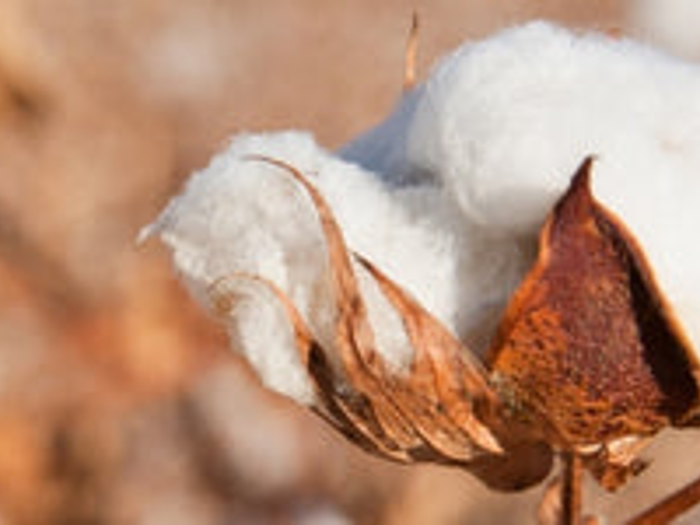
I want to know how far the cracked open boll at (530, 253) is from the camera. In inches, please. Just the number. 11.1
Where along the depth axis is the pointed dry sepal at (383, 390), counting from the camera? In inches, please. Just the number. 11.1
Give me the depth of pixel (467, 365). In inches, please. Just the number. 10.9
